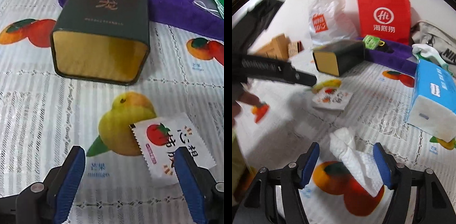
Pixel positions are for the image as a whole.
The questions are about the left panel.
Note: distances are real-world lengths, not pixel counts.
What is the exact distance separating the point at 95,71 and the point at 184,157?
11.2cm

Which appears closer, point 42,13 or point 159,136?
point 159,136

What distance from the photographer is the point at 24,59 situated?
18.7cm

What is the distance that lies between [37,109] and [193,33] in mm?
238

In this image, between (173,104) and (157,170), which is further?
(173,104)

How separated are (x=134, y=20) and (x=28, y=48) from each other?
0.12m

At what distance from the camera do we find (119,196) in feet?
0.46

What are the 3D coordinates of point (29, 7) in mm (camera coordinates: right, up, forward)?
(-122, 147, 226)

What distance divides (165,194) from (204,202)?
0.278ft

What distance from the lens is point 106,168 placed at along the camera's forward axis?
150mm

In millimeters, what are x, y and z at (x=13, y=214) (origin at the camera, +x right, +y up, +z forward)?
(-44, -45, 67)

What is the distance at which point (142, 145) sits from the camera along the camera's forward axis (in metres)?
0.16

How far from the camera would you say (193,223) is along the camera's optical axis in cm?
13.5

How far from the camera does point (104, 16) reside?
140 millimetres

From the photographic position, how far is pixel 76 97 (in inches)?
6.96

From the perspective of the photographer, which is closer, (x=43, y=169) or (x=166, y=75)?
(x=43, y=169)

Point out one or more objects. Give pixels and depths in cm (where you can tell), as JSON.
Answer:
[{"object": "dark green tin", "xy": [102, 26], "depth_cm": 13.5}, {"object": "purple cloth", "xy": [179, 1]}]

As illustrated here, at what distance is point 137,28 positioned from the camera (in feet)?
0.46
